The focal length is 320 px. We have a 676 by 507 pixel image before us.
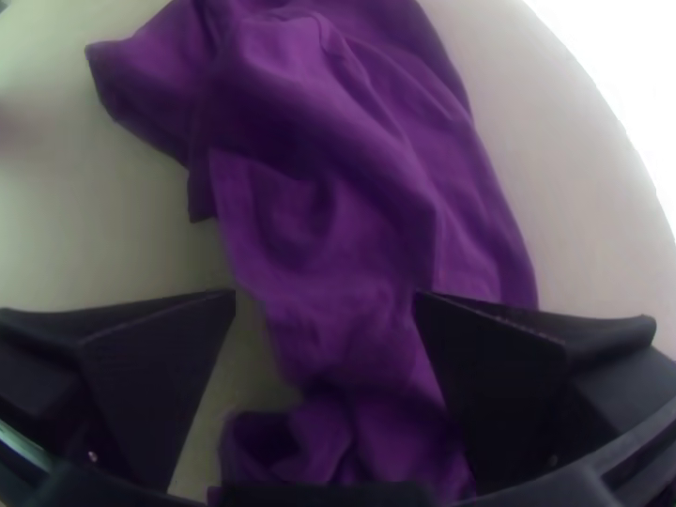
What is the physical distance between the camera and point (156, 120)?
0.169 meters

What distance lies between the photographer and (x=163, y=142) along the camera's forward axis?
17.8cm

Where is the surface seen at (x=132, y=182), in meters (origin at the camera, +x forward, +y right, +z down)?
(0.176, -0.134, -0.043)

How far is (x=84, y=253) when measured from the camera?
6.46 inches

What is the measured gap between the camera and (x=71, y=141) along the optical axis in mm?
171

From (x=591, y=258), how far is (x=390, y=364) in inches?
8.85

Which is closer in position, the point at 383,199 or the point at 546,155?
the point at 383,199

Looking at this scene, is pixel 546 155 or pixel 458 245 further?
pixel 546 155

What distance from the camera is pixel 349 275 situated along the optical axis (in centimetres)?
13.1

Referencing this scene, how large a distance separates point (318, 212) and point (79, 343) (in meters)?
0.102

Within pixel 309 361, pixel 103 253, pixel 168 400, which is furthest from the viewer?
pixel 103 253

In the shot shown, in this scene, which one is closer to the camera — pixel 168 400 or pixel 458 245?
pixel 168 400

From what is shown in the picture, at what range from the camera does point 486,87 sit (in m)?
0.228

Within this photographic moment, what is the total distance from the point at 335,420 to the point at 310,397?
0.65 inches

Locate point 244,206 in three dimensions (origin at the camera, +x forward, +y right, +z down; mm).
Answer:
(129, -39, -19)

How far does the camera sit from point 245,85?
111 mm

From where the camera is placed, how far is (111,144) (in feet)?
0.579

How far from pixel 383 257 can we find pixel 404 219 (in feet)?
0.060

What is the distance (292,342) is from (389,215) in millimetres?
65

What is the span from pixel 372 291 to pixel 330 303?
0.018 m

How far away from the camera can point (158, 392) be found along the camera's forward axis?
6.5 cm

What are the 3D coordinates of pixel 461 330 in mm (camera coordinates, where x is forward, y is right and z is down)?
(82, 34, 22)

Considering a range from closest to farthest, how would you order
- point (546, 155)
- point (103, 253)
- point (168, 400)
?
point (168, 400), point (103, 253), point (546, 155)
